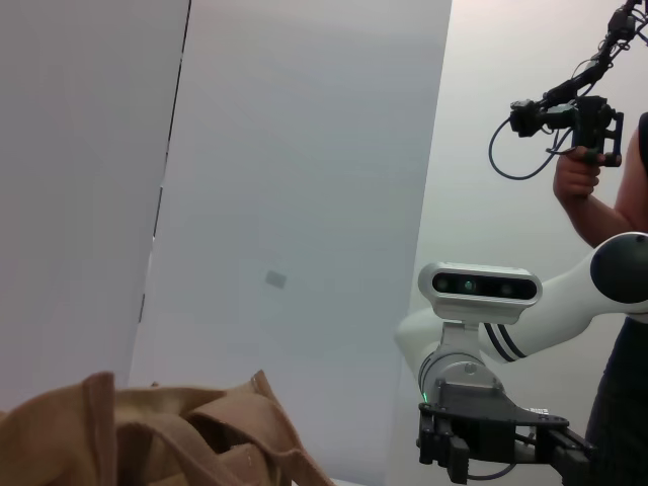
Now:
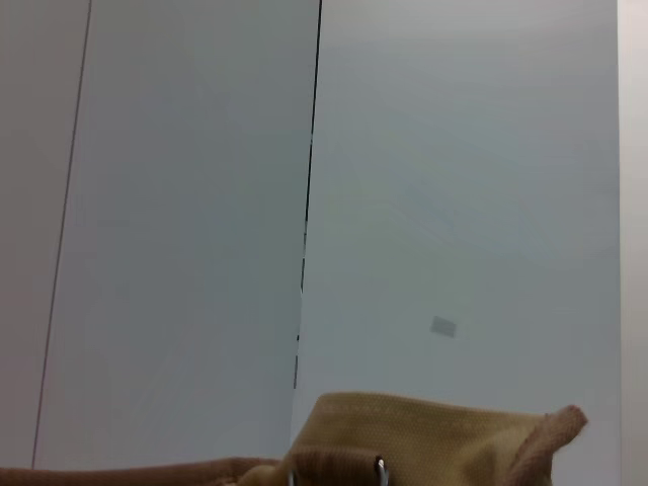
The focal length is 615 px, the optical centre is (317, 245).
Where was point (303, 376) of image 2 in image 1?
[147, 312]
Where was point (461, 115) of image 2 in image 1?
[311, 98]
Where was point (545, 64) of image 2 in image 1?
[384, 66]
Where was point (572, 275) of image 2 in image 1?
[381, 247]
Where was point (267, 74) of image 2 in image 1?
[137, 32]
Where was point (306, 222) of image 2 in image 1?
[163, 173]
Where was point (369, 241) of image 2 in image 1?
[219, 198]
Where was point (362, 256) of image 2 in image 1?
[213, 211]
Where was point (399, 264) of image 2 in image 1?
[244, 222]
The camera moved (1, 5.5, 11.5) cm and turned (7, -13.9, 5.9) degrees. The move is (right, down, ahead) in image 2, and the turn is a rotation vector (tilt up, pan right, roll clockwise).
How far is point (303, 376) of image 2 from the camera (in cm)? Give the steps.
Match in image 1: (147, 312)
Lens distortion: small
Corrected for the turn = (147, 312) rotated by (-7, 13.9, -5.9) degrees = (310, 395)
Shift in y = 395 - 376 = 19 px
Pixels from centre = 395 - 245 = 150 px
Depth = (focal length × move down - pixels from centre × move ahead) / shift = (615 × 5.5 - 150 × 11.5) / 19 = (3382.5 - 1725) / 19 = 1657.5 / 19 = 87.2 cm
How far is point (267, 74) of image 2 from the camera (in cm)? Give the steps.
Match in image 1: (137, 32)
Lens distortion: small
Corrected for the turn = (137, 32) rotated by (-7, 13.9, -5.9) degrees = (279, 131)
Shift in y = 131 - 74 = 57 px
Pixels from centre = 131 - 245 = -114 px
Depth = (focal length × move down - pixels from centre × move ahead) / shift = (615 × 5.5 - (-114) × 11.5) / 57 = (3382.5 - (-1311)) / 57 = 4693.5 / 57 = 82.3 cm
